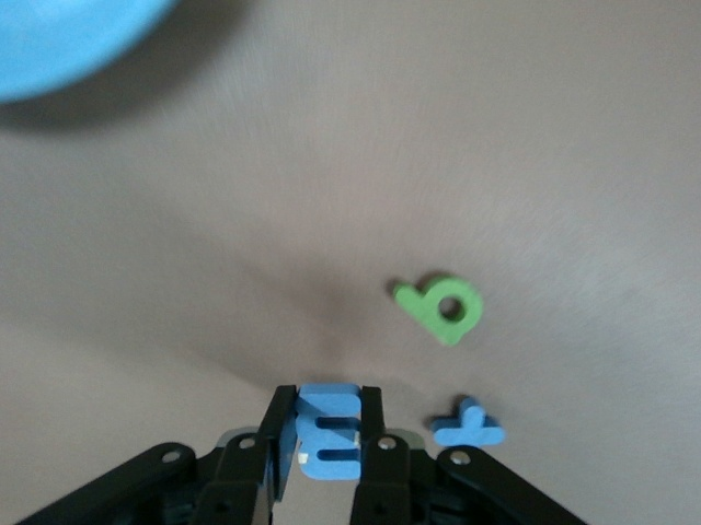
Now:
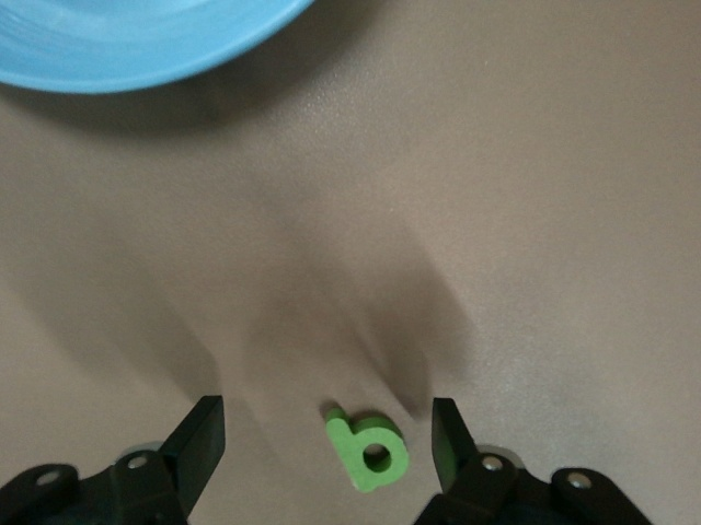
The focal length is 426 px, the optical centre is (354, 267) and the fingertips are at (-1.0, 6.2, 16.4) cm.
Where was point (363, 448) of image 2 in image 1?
[436, 306]
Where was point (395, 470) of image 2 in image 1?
[473, 313]
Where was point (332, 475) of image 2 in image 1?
[418, 340]
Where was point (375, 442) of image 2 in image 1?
[444, 296]
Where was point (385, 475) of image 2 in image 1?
[465, 321]
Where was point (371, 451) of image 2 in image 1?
[445, 308]
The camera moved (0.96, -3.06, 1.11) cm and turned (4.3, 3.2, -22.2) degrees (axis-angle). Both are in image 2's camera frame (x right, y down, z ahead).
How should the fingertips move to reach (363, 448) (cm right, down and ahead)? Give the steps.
In image 1: (436, 306)
Lens distortion: small
With the camera's turn undone = (436, 306) rotated by (-4.3, -3.2, 22.2) degrees = (386, 361)
Parallax in y = 361 − 448 = -87 px
Pixels from centre = 361 − 267 = 94 px
Depth = (focal length × move down − pixels from centre × move ahead) ÷ parallax = (426 × (-3.06) − 94 × 1.11) ÷ (-87) = (-1303.56 − 104.34) ÷ (-87) = -1407.9 ÷ (-87) = 16.2 cm
Right of the camera = (x − centre x) × depth ÷ focal length = (363 − 354) × 16.2 ÷ 426 = 0.3 cm
Down from the camera = (y − centre y) × depth ÷ focal length = (448 − 267) × 16.2 ÷ 426 = 6.9 cm
Offset = (right, down, depth) − fingertips = (0.3, 6.9, 16.2) − (-1.0, 6.2, 16.4) = (1.3, 0.7, -0.2) cm
Between the fingers? yes
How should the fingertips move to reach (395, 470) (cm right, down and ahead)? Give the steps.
In image 1: (473, 313)
Lens distortion: small
With the camera's turn undone = (473, 313) rotated by (-4.3, -3.2, 22.2) degrees = (418, 381)
Parallax in y = 381 − 470 = -89 px
Pixels from centre = 381 − 267 = 114 px
Depth = (focal length × move down − pixels from centre × move ahead) ÷ parallax = (426 × (-3.06) − 114 × 1.11) ÷ (-89) = (-1303.56 − 126.54) ÷ (-89) = -1430.1 ÷ (-89) = 16.1 cm
Right of the camera = (x − centre x) × depth ÷ focal length = (395 − 354) × 16.1 ÷ 426 = 1.5 cm
Down from the camera = (y − centre y) × depth ÷ focal length = (470 − 267) × 16.1 ÷ 426 = 7.7 cm
Offset = (right, down, depth) − fingertips = (1.5, 7.7, 16.1) − (-1.0, 6.2, 16.4) = (2.5, 1.5, -0.3) cm
Between the fingers? maybe
